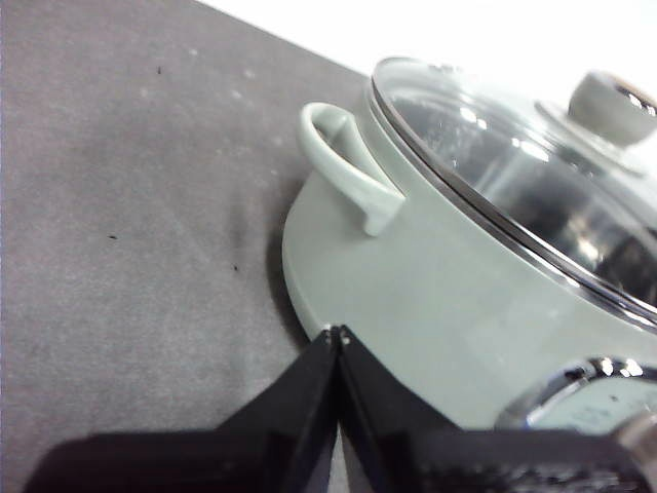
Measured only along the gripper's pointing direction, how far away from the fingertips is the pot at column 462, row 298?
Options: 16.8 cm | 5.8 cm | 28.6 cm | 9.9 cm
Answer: 5.8 cm
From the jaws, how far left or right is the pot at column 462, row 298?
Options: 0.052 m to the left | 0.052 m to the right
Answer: 0.052 m to the right
